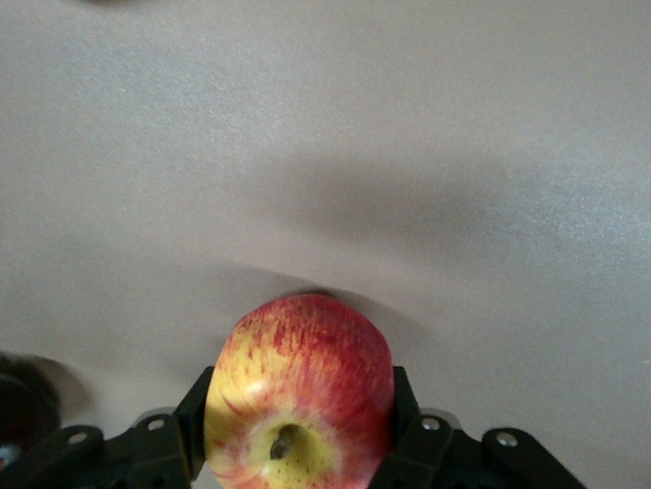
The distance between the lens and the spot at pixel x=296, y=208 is 16 cm.
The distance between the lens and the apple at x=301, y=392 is 11 cm.
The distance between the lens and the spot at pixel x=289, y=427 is 12 cm.
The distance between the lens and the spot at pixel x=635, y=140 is 15 cm.
